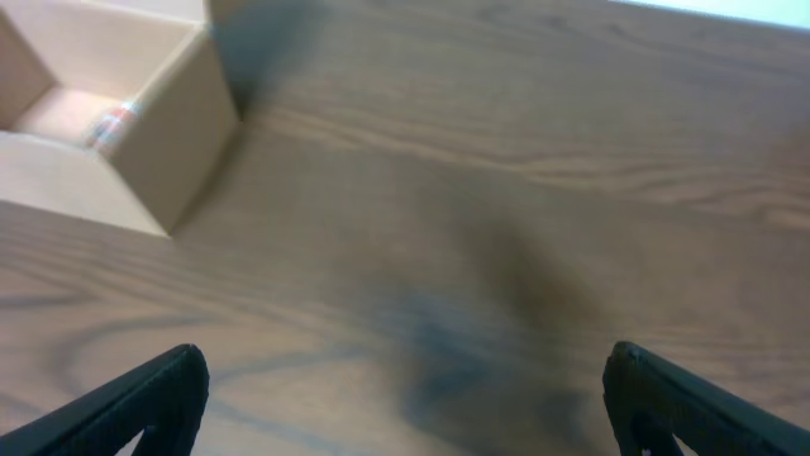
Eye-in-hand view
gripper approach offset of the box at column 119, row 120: 172 mm
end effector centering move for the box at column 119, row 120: left 168 mm, then up 28 mm
